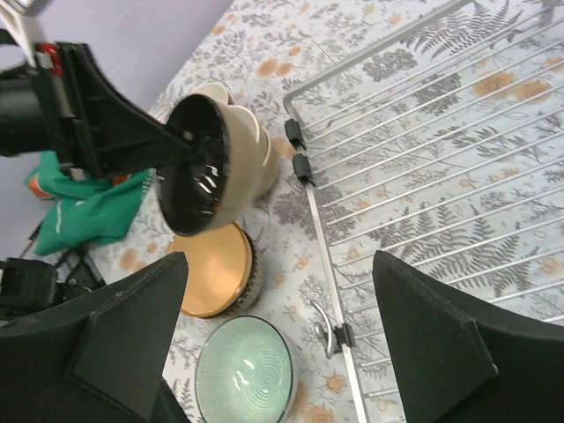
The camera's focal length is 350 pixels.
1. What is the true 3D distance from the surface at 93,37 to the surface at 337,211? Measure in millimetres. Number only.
597
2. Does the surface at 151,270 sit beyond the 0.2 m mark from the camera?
No.
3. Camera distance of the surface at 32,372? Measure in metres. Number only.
0.06
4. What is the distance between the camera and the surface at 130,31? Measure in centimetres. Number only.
70
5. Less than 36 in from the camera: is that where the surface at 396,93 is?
Yes.
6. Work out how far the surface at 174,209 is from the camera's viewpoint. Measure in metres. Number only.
0.31
